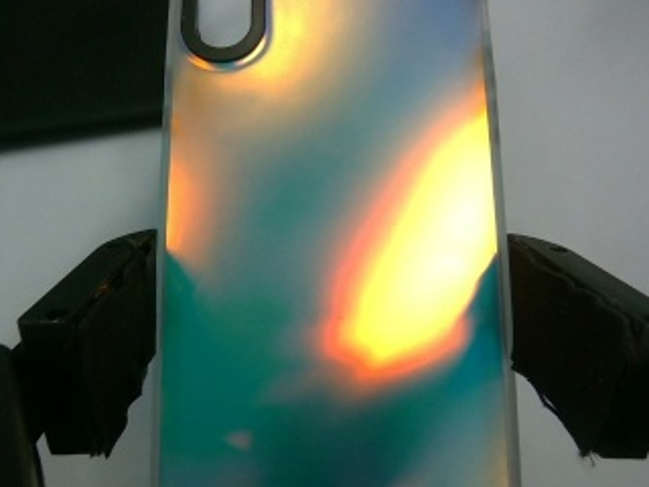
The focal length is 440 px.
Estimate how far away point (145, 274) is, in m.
0.08
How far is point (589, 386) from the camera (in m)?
0.07
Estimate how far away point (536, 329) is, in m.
0.08
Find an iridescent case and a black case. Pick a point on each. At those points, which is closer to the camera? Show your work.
Iridescent case: at (337, 364), depth ≈ 7.9 cm
Black case: at (5, 74), depth ≈ 15.4 cm
Compare the depths: 7.9 < 15.4
Closer: iridescent case
